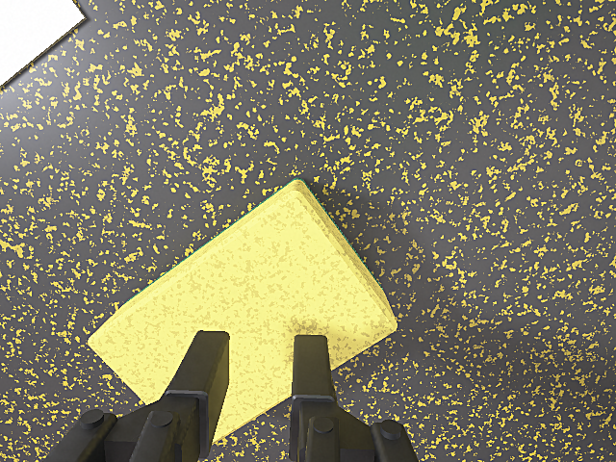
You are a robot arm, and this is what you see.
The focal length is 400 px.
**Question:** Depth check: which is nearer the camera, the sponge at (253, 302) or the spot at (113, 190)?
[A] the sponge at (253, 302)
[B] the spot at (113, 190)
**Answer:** A

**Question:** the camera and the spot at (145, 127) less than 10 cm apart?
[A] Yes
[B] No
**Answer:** B

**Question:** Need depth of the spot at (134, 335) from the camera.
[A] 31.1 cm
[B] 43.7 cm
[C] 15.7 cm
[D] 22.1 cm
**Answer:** C

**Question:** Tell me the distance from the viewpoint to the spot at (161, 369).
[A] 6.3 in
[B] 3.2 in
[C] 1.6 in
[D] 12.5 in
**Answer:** A

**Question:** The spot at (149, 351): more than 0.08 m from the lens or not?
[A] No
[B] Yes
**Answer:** B

